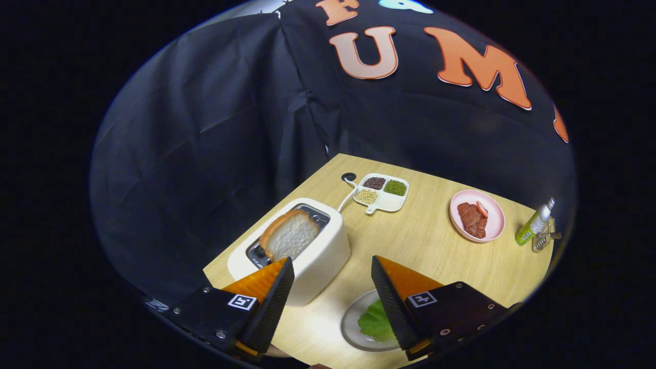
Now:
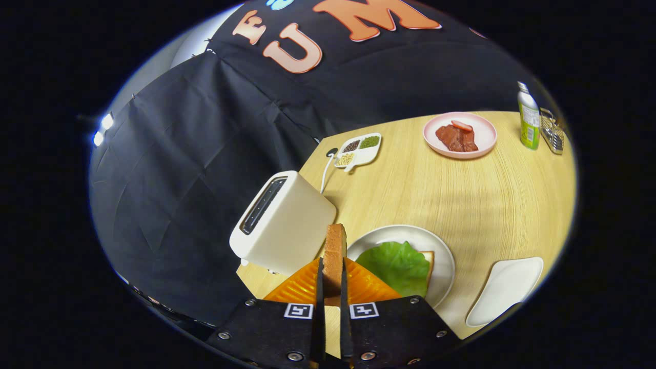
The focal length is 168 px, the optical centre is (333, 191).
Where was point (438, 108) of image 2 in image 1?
[463, 177]
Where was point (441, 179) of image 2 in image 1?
[449, 253]
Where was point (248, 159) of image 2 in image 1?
[249, 142]
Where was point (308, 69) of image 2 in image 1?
[365, 78]
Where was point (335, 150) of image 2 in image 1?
[352, 177]
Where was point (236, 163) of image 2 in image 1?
[235, 142]
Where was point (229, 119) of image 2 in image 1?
[252, 89]
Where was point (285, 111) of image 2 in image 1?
[311, 106]
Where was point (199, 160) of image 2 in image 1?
[198, 121]
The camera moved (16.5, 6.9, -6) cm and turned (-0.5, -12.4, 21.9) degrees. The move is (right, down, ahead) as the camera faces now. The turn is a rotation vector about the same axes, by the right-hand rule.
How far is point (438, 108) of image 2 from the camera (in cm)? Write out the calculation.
Match in image 1: (463, 177)
Lens distortion: too large to triangulate
Depth by eye ≈ 47.6 cm
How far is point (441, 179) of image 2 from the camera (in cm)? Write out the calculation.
Match in image 1: (449, 253)
Lens distortion: too large to triangulate
Depth by eye ≈ 30.1 cm
